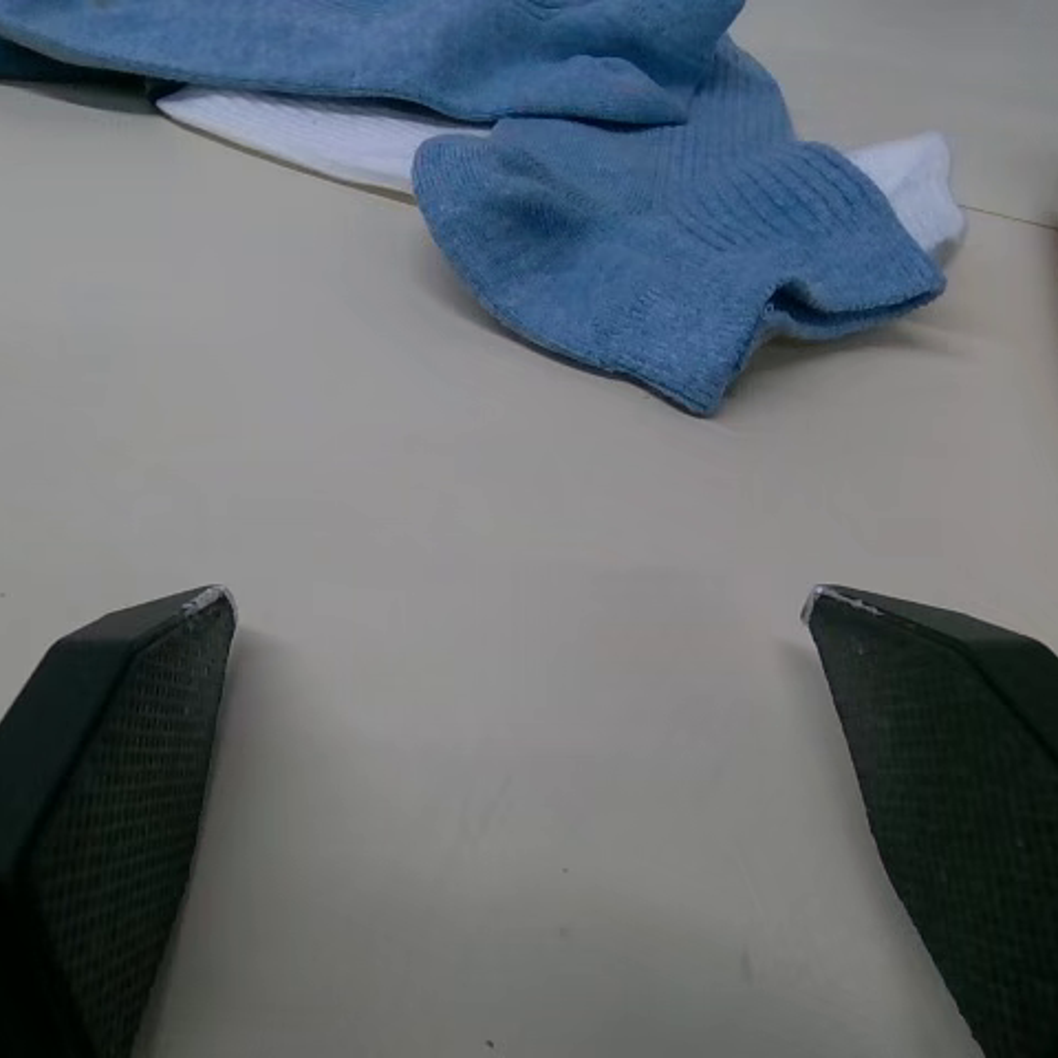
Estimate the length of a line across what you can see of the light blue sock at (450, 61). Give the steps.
Real span ≈ 17.6 cm
Endpoints: (71, 61), (708, 61)
Span in pixels = 708 − 71 = 637 px
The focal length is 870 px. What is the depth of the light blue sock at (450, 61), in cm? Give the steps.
Depth = focal length × real span / span in pixels = 870 × 17.6 / 637 = 24.0 cm
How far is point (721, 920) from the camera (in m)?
0.086
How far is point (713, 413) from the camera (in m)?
0.149
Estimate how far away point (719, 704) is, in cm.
10.5
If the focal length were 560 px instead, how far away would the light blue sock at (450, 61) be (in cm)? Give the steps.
Depth = focal length × real span / span in pixels = 560 × 17.6 / 637 = 15.5 cm
